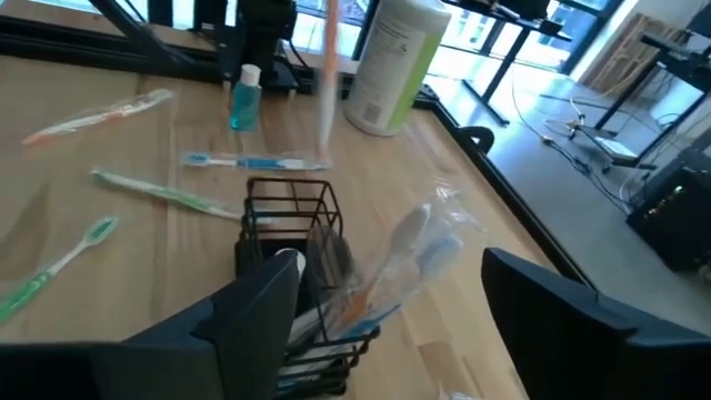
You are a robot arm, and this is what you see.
| camera depth of the wrapped toothbrush at (402, 265) | 21 centimetres |
| point (562, 50) distance from lens | 420 centimetres |
| distance from camera to point (96, 273) | 30 centimetres |
| point (569, 68) distance from viewpoint | 445 centimetres |
| point (433, 207) observed depth | 20 centimetres |
| the wrapped toothbrush at (402, 265) to point (96, 273) straight line | 27 centimetres |
| depth offset point (597, 98) relative to point (676, 89) | 84 centimetres |
